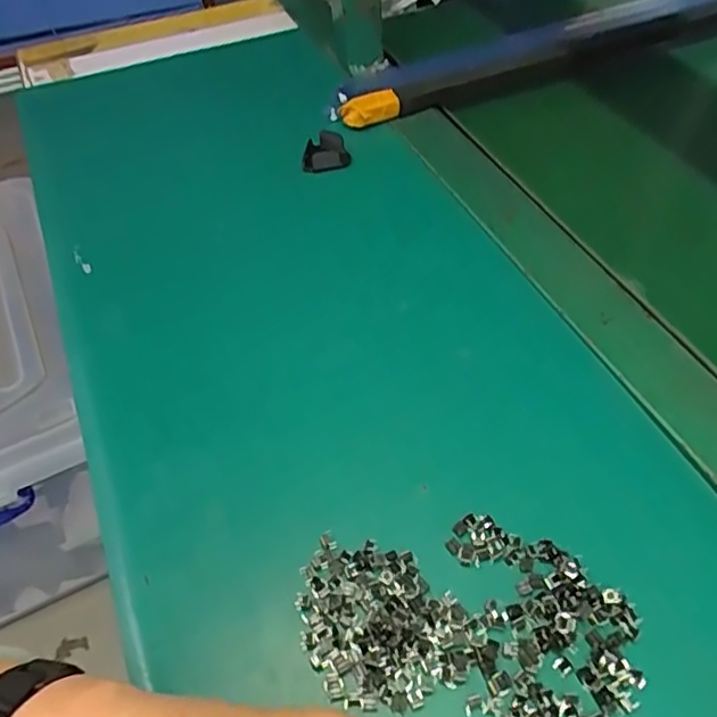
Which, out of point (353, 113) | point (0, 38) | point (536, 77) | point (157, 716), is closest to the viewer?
point (157, 716)

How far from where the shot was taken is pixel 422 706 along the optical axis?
11.12 inches

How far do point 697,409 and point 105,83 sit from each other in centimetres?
64.5

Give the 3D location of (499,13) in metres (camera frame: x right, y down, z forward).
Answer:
(0.186, -0.456, 0.862)

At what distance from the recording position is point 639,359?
1.312 feet

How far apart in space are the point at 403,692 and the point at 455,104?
51.3cm

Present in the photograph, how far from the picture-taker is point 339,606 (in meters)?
0.307

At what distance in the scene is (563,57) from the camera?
0.622 meters

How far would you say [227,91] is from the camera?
2.621 feet

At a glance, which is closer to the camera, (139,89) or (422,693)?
(422,693)

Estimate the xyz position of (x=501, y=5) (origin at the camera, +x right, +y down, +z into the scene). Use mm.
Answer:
(190, -471, 870)

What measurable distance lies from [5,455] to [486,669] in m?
0.696

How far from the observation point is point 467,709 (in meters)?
0.281

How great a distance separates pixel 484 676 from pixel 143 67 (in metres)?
0.662

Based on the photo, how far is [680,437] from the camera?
0.362 meters

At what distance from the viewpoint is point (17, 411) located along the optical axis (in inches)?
33.29

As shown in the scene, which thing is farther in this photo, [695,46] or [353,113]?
[695,46]

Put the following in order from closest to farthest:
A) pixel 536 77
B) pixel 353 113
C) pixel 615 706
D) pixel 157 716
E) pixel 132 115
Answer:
1. pixel 157 716
2. pixel 615 706
3. pixel 353 113
4. pixel 536 77
5. pixel 132 115

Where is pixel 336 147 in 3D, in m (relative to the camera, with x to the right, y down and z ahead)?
(-0.019, -0.177, 0.547)

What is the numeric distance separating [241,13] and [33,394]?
1.782 feet

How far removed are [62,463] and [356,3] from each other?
60.9cm

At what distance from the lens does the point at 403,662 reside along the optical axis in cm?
29.0

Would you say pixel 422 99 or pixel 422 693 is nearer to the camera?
pixel 422 693
